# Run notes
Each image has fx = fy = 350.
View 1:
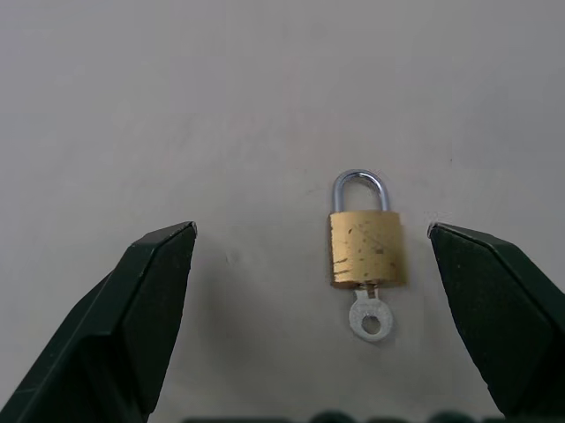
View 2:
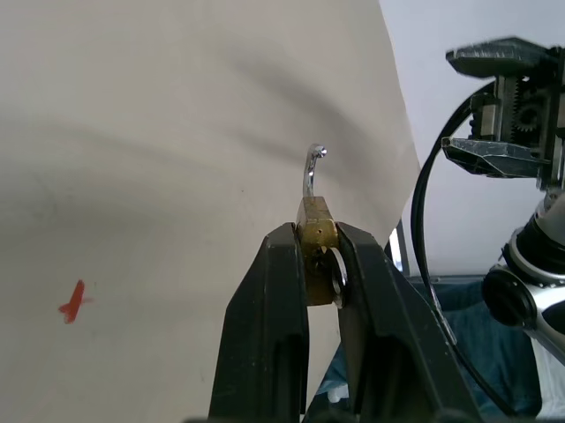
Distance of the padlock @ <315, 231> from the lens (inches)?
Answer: 3.5 inches
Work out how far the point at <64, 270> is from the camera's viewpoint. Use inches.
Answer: 5.1 inches
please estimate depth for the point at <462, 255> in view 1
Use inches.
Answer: 3.3 inches
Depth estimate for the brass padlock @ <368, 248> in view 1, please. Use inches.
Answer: 4.3 inches
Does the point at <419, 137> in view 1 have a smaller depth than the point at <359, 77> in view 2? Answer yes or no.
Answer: yes
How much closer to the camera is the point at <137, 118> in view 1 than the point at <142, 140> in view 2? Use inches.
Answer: 1.2 inches
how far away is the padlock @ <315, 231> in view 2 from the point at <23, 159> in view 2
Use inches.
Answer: 4.3 inches
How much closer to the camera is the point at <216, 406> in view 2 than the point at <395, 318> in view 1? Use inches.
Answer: 2.0 inches
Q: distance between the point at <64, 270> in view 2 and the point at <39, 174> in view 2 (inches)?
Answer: 1.5 inches
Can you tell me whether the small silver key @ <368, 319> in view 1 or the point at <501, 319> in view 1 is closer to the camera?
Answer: the point at <501, 319> in view 1
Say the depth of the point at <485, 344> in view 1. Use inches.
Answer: 2.9 inches
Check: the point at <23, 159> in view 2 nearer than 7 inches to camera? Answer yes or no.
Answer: yes
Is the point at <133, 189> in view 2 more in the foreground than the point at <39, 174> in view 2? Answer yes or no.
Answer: no
